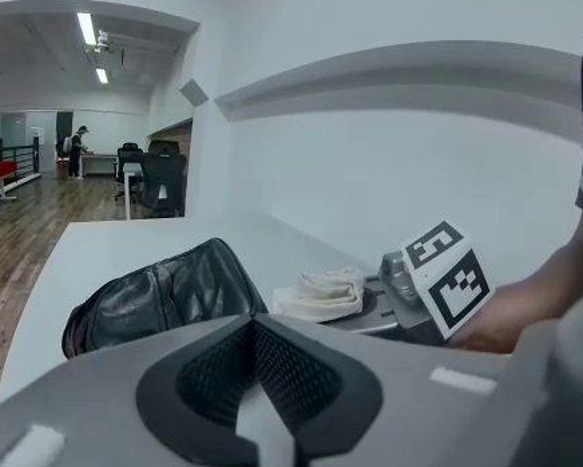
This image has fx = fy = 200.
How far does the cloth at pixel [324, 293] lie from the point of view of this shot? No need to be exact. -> Approximately 19 centimeters.
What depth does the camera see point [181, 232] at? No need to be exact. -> Approximately 70 centimeters.
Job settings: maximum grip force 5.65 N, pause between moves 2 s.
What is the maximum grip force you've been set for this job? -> The maximum grip force is set to 5.65 N.
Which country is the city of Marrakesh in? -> Morocco
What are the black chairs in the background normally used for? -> They are normally used for sitting on while working at a desk.
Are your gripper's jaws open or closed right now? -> They look open.
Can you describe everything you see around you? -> A black leather-look bag and a folded cream cloth are on a white table, with a second gripper carrying black-and-white markers on the right and someone's arm beside it. My own gripper's dark jaws are at the bottom of the view. Behind the table is an office with a wooden floor, desks, black chairs and a person standing in the distance.
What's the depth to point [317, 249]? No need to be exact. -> It's 85 centimeters away.
